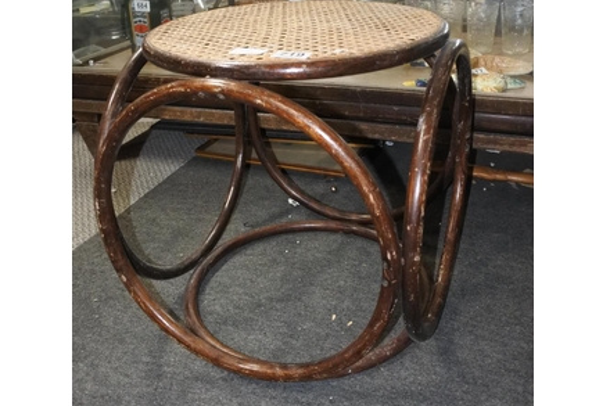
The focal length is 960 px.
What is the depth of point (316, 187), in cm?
185.4
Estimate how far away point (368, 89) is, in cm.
168.2
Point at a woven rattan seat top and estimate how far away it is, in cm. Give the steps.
Location: (295, 39)
Opposite edges: (143, 47), (445, 31)
Size in the image = √((445 − 143)² + (47 − 31)²) = 302 px
Actual size ≈ 39.7 cm
Depth = focal length × actual size / size in the image = 960 × 39.7 / 302 = 126.2 cm
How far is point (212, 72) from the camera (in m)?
1.18
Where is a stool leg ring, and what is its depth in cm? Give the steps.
Location: (350, 172)
Opposite edges: (122, 111), (380, 358)
Size in the image = √((380 − 122)² + (358 − 111)²) = 357 px
Actual size ≈ 45.4 cm
Depth = focal length × actual size / size in the image = 960 × 45.4 / 357 = 122.1 cm
